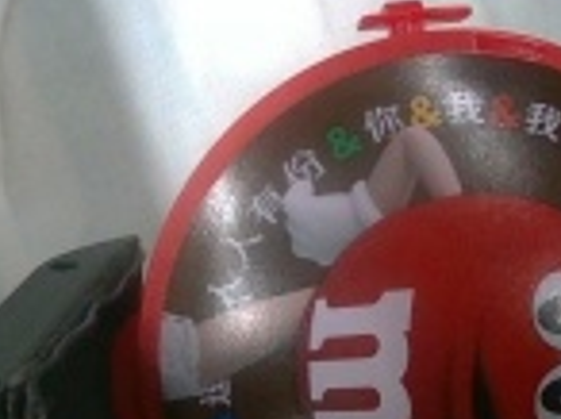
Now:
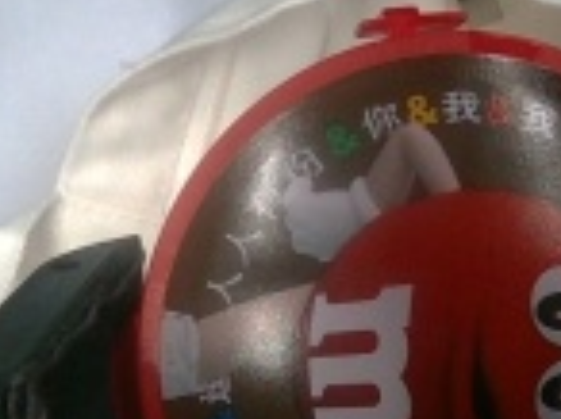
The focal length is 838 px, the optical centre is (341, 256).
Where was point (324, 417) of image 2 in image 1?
moved
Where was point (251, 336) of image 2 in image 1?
moved
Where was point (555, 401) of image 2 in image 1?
moved
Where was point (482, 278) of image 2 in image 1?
moved
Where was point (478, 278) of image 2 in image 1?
moved
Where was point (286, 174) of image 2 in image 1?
moved
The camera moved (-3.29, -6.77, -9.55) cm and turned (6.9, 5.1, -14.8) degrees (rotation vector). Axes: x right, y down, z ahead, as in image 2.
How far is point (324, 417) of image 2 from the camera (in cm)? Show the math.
In image 1: it moved, so can't triangulate
Depth by eye ≈ 8.8 cm
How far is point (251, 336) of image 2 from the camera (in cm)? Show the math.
In image 1: it moved, so can't triangulate
Depth by eye ≈ 8.7 cm
